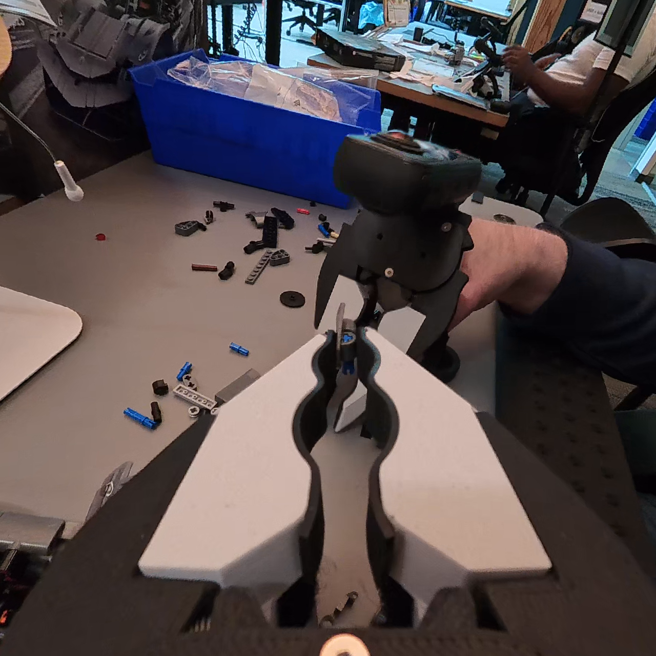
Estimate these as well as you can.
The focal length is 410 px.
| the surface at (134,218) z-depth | 0.478 metres |
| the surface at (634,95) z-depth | 1.658 metres |
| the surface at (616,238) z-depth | 0.413 metres |
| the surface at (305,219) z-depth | 0.540 metres |
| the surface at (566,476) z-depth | 0.261 metres |
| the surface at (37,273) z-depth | 0.379 metres |
